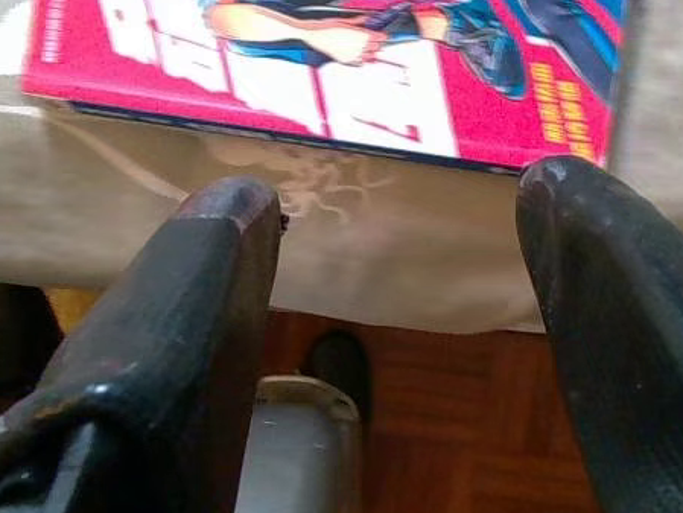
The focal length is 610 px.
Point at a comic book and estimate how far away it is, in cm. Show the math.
Location: (435, 22)
Edge pixels: (34, 25), (621, 25)
Size in the image = 621 - 34 = 587 px
True size ≈ 21.5 cm
Depth = focal length · true size / size in the image = 610 · 21.5 / 587 = 22.3 cm
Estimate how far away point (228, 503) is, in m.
0.072
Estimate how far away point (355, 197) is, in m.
0.240
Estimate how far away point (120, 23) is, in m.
0.223
